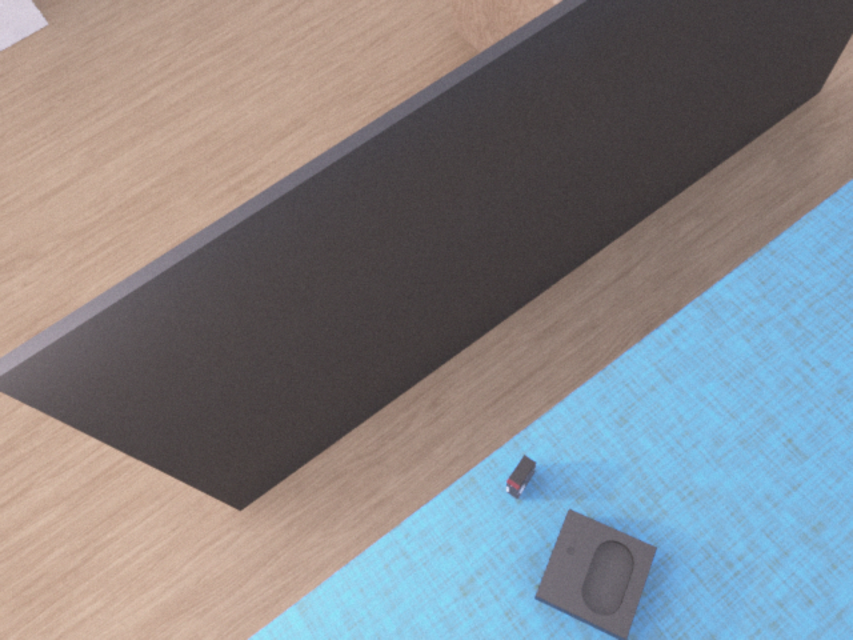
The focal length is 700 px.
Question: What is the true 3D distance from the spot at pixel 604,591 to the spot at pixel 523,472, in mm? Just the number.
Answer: 139

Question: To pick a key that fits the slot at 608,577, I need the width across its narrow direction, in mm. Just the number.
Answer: 40

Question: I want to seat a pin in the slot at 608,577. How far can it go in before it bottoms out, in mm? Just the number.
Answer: 10

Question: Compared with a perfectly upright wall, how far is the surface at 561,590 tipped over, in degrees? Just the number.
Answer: 90

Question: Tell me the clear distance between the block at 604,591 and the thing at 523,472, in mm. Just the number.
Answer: 53

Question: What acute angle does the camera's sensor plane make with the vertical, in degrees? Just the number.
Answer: 65

